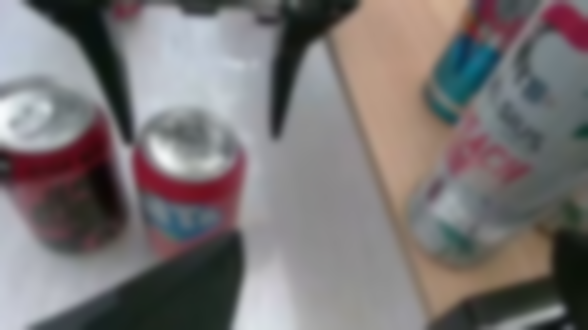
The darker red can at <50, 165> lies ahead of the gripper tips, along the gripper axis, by 0.130 meters.
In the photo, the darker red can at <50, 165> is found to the left of the gripper.
